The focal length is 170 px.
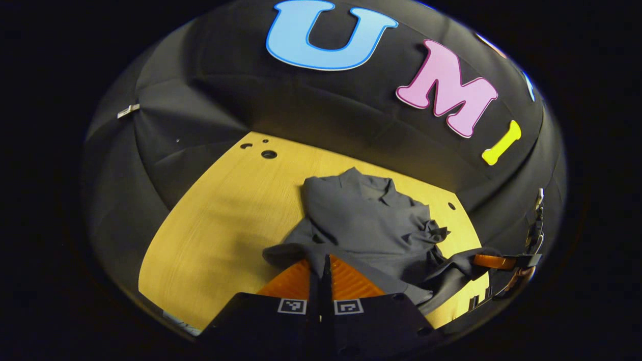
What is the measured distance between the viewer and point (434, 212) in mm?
521

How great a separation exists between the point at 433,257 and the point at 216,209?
1.882 ft

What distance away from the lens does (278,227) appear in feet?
1.093

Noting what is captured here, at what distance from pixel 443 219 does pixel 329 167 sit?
0.514 m

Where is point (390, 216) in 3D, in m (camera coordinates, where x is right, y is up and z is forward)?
(0.189, -0.109, 0.404)

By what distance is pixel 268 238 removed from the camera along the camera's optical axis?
12.08 inches

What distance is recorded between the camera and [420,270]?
0.291m

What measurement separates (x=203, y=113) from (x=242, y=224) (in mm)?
526

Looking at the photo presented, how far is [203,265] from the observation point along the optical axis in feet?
0.682

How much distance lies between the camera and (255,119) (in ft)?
1.816

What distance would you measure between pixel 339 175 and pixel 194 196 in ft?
1.452

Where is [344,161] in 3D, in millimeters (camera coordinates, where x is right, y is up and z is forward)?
(92, 86, 631)

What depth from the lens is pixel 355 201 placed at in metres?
0.361

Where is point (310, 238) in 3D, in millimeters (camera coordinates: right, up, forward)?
(-22, -136, 316)

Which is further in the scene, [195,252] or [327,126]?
[327,126]

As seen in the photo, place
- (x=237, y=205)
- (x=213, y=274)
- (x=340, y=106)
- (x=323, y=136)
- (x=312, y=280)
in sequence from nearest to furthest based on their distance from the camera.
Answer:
(x=312, y=280)
(x=213, y=274)
(x=237, y=205)
(x=340, y=106)
(x=323, y=136)

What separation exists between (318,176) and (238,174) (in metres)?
0.249

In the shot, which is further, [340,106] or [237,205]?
[340,106]

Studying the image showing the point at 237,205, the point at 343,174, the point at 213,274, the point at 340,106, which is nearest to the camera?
the point at 213,274

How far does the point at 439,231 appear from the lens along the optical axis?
34.0 centimetres

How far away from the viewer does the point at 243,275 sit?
0.737ft

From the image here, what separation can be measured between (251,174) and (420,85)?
1.909ft

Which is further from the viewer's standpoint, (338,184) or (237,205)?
(338,184)
